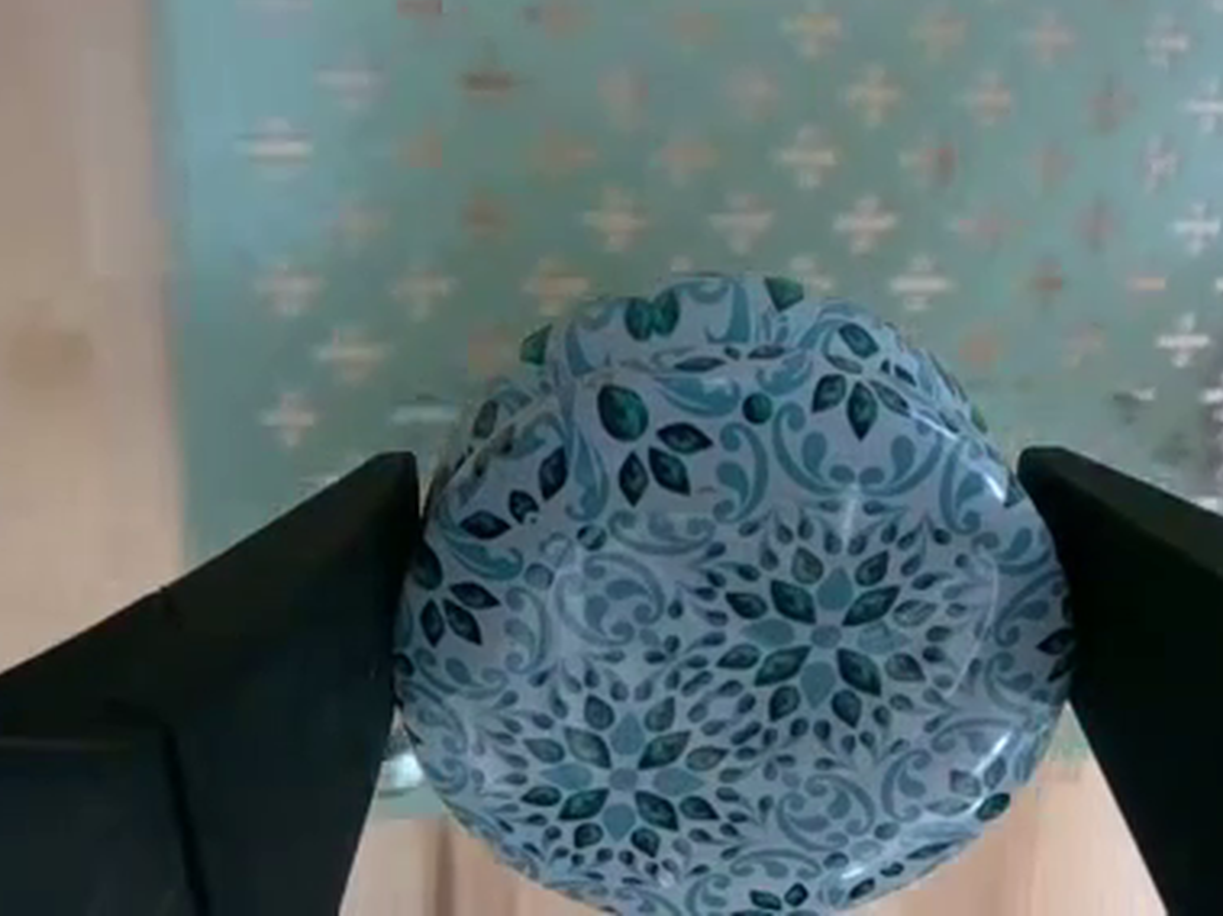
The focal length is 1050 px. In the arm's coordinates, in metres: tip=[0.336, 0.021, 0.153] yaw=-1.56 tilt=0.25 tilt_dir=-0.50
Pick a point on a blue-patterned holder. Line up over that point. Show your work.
Blue-patterned holder: pixel (727, 598)
Where the gripper would land: (746, 510)
Error right in the image ≈ -0.006 m
Error up in the image ≈ -0.001 m
Image right, in the arm's axes = (cos(yaw), sin(yaw)) = (cos(-1.56), sin(-1.56)) = (0.011, -1.000)
Image up, in the arm's axes = (-sin(yaw), cos(yaw)) = (1.000, 0.011)
Move = error right × image right + error up × image up = -0.006 × (0.011, -1.000) + (-0.001) × (1.000, 0.011) = (-0.001, 0.006) m
Goal = tip + move = (0.336, 0.021) + (-0.001, 0.006) = (0.335, 0.027) m
Distance to move = √((-0.001)² + 0.006²) = 0.006 m
Already lined up (within 0.02 m)? 0.006 < 0.02, so yes
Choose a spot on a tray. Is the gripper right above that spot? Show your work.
Tray: pixel (582, 46)
Where the gripper would land: (746, 510)
Error right in the image ≈ -0.015 m
Error up in the image ≈ 0.049 m
Image right, in the arm's axes = (cos(yaw), sin(yaw)) = (cos(-1.56), sin(-1.56)) = (0.011, -1.000)
Image up, in the arm's axes = (-sin(yaw), cos(yaw)) = (1.000, 0.011)
Move = error right × image right + error up × image up = -0.015 × (0.011, -1.000) + 0.049 × (1.000, 0.011) = (0.049, 0.016) m
Goal = tip + move = (0.336, 0.021) + (0.049, 0.016) = (0.385, 0.037) m
Distance to move = √(0.049² + 0.016²) = 0.052 m
Lined up (within 0.02 m)? 0.052 ≥ 0.02, so no
